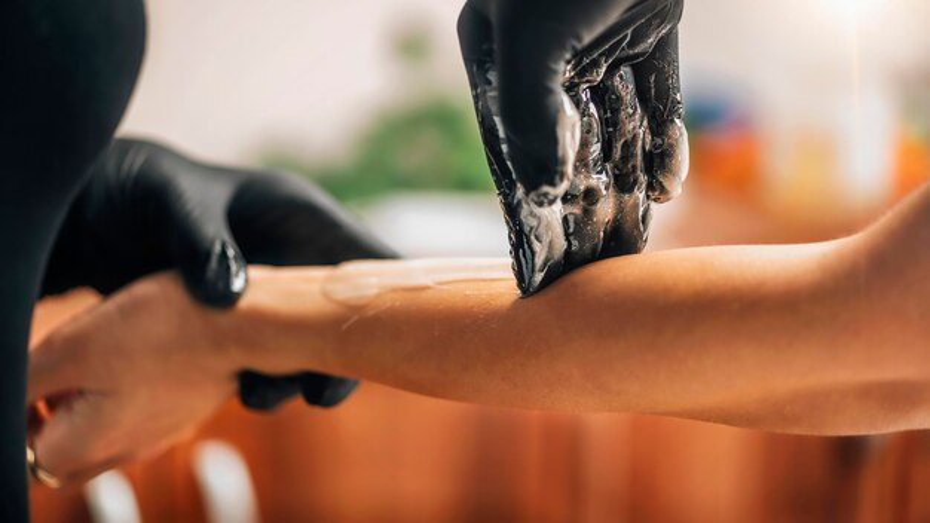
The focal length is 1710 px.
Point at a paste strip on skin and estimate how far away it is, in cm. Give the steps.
Location: (407, 277)
Opposite edges: (323, 286), (510, 266)
Apparent span = sqrt((510 - 323)^2 + (286 - 266)^2) = 188 px
Actual span: about 8.6 cm
Distance from the camera = focal length * actual span / apparent span = 1710 * 8.6 / 188 = 78.2 cm
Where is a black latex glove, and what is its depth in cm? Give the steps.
Location: (204, 238)
Opposite edges: (76, 199), (394, 256)
Apparent span = sqrt((394 - 76)^2 + (256 - 199)^2) = 323 px
Actual span: about 17.1 cm
Distance from the camera = focal length * actual span / apparent span = 1710 * 17.1 / 323 = 90.5 cm
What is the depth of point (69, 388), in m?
0.877
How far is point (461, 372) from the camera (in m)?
0.724
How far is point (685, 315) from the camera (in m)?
0.663
